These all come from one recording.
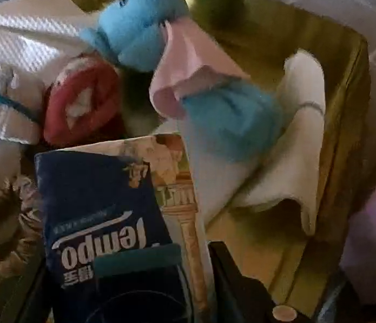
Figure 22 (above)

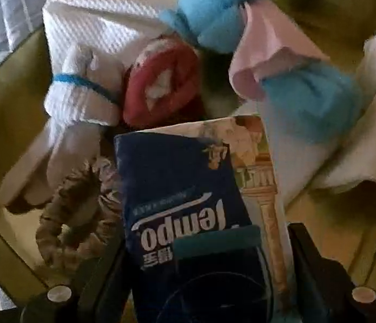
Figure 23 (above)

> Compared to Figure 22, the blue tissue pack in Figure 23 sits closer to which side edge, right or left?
right
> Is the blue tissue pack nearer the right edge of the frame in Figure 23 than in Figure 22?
yes
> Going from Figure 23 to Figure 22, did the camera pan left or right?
right
